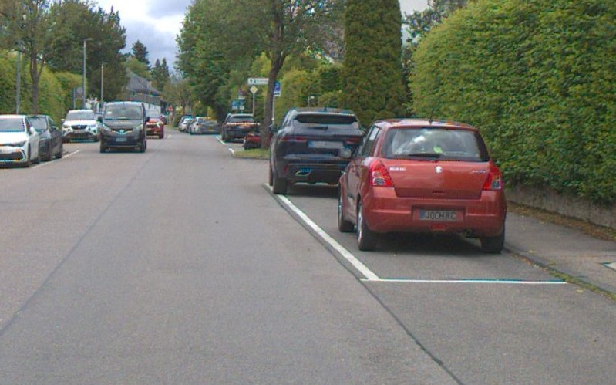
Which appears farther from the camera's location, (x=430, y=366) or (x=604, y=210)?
(x=604, y=210)

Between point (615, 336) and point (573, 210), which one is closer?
point (615, 336)

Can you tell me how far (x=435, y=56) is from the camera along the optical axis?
25488mm

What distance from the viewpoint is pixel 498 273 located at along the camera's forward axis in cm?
1273

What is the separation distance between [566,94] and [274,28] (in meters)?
32.8

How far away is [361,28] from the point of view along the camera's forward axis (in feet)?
139

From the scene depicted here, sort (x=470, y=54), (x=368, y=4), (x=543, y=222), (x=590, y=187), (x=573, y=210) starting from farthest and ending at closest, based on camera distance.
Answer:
(x=368, y=4), (x=470, y=54), (x=573, y=210), (x=543, y=222), (x=590, y=187)

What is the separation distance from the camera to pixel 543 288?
11664 millimetres

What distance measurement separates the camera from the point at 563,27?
16.8 m

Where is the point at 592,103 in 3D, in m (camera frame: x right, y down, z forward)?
(3.65, -1.11, 16.19)

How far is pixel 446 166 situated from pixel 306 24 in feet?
102

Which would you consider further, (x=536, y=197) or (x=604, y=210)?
(x=536, y=197)

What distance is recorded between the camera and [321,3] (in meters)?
45.4

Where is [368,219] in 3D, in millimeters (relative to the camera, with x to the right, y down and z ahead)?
(696, 292, 14473)

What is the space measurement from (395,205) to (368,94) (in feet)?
92.8

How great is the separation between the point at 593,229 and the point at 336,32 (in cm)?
3100

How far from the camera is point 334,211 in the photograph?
2030 cm

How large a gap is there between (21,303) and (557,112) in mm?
9513

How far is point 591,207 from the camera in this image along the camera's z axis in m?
18.0

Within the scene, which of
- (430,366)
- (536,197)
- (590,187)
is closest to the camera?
(430,366)

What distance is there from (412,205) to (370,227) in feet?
1.84

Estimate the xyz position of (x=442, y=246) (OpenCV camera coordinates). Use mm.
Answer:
(1618, 618, 15207)

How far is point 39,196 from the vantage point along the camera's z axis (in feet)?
72.5
